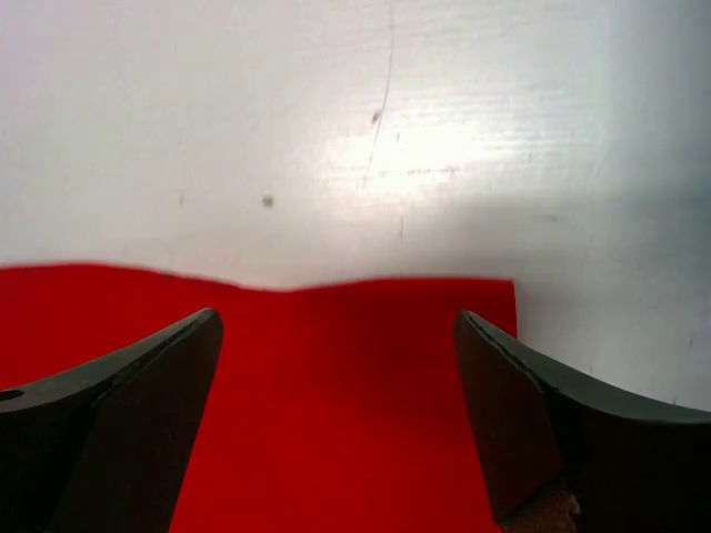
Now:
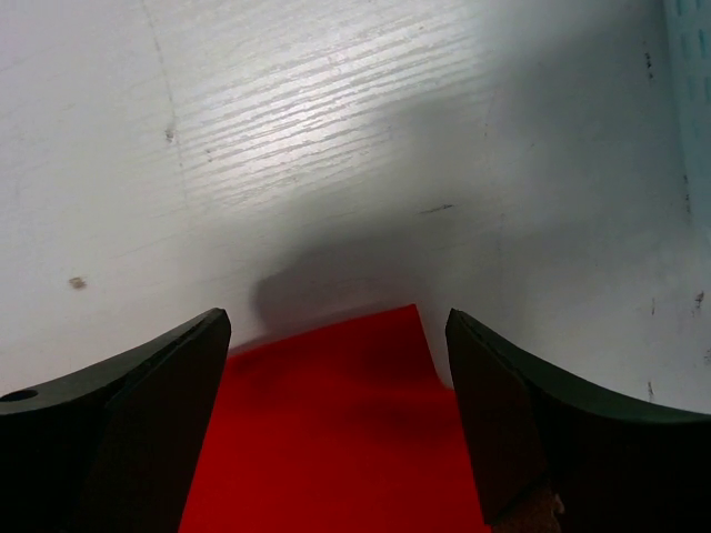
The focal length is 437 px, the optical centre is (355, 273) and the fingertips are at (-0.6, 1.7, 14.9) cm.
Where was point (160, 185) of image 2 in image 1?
[355, 151]
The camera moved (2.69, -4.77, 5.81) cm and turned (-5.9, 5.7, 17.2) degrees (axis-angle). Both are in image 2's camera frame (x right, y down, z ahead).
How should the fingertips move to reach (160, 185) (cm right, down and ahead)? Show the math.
In image 1: (355, 151)
Lens distortion: small
Without the rotation = (355, 151) rotated by (5.9, -5.7, -17.2) degrees = (267, 113)
Disparity in x = 267 - 160 = 107 px
Pixels from centre = 267 - 355 = -88 px
Depth = (focal length * move right - pixels from centre * move ahead) / disparity = (437 * 2.69 - (-88) * 5.81) / 107 = (1175.53 - (-511.28)) / 107 = 1686.81 / 107 = 15.8 cm
Right of the camera = (x - centre x) * depth / focal length = (160 - 355) * 15.8 / 437 = -7.1 cm
Down from the camera = (y - centre y) * depth / focal length = (185 - 273) * 15.8 / 437 = -3.2 cm
From the fingertips = (right, down, depth) - fingertips = (-7.1, -3.2, 15.8) - (-0.6, 1.7, 14.9) = (-6.5, -4.9, 0.9) cm
Between the fingers? no
